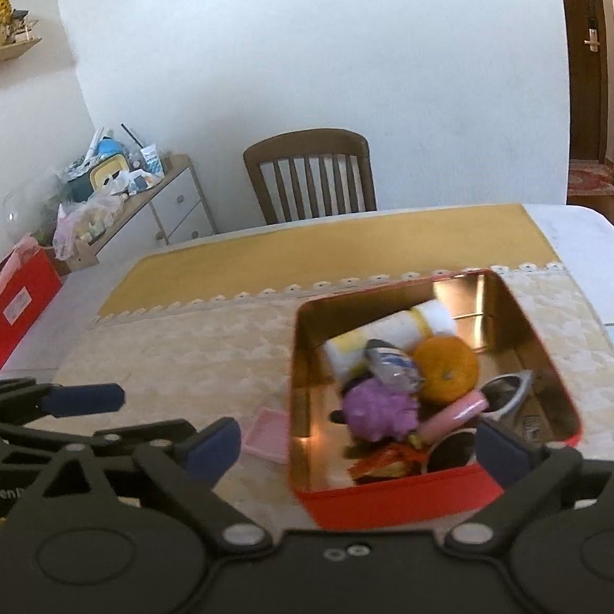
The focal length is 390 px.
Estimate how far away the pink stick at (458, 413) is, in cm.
27.4
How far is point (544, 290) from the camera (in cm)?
38.4
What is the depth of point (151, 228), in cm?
93.8
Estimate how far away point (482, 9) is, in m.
0.791
